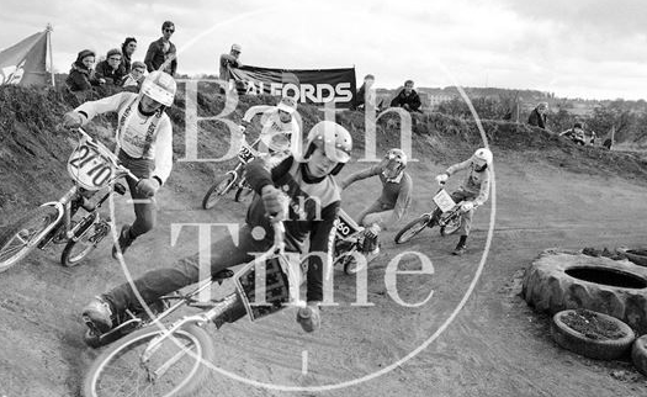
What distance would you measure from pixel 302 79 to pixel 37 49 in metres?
9.59

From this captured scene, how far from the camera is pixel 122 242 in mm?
7595

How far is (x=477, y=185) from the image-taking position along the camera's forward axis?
41.0 feet

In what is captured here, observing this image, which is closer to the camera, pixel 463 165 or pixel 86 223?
pixel 86 223

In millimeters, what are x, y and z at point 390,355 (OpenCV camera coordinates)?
(890, 2108, 7400)

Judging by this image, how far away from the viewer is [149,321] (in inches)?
206

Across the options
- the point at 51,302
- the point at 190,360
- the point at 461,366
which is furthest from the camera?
the point at 461,366

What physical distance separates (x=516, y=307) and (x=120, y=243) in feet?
21.2

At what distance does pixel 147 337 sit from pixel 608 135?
4105 cm

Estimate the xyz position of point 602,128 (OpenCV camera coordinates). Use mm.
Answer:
(20518, -5112, 41862)

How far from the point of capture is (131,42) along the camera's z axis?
15.2 meters

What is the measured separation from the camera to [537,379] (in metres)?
7.25

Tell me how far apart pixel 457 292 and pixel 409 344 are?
2.40 meters

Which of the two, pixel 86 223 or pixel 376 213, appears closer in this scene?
pixel 86 223

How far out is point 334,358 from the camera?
23.2ft

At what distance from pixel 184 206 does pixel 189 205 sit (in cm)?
17

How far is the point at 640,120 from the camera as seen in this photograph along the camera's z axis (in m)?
45.4

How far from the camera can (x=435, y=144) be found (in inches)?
865

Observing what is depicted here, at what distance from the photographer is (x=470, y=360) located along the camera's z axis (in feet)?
24.7

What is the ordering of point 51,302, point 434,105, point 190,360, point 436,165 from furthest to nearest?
point 434,105 > point 436,165 > point 51,302 > point 190,360

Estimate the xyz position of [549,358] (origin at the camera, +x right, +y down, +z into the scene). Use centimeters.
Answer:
(316, 224, 783)

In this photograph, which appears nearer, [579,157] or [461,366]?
[461,366]

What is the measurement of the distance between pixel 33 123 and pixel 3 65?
339cm
